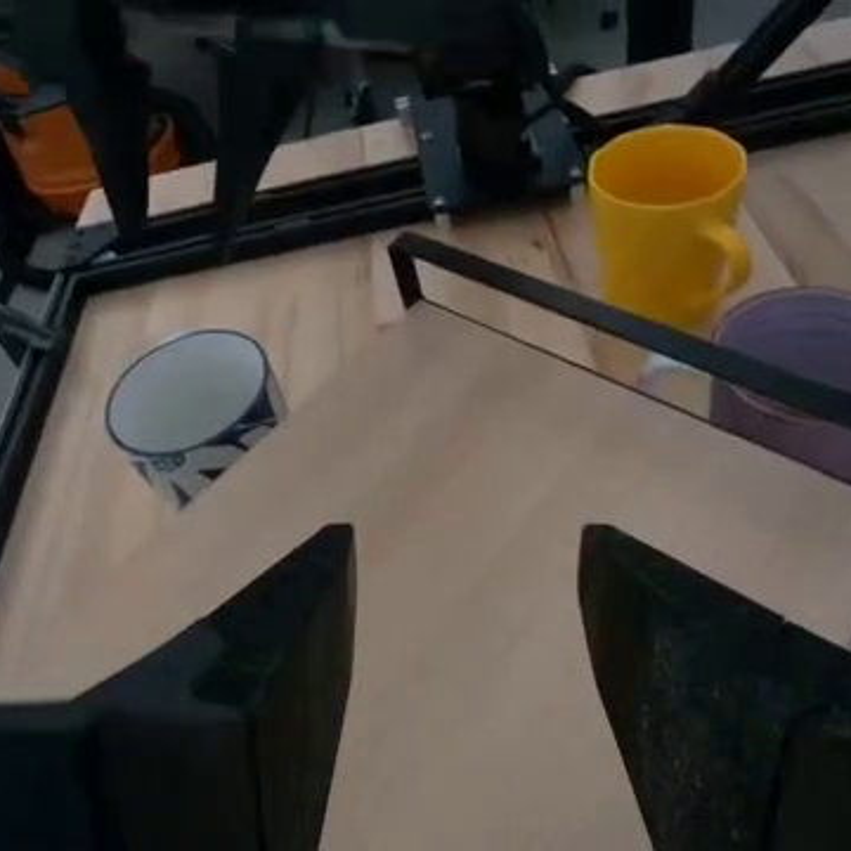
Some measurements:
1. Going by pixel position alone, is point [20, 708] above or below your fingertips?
below
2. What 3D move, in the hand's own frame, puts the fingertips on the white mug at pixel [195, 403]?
11.9 cm to the left; 6.1 cm down; 26.8 cm forward
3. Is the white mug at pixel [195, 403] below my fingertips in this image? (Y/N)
N
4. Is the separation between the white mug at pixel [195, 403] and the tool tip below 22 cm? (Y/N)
N
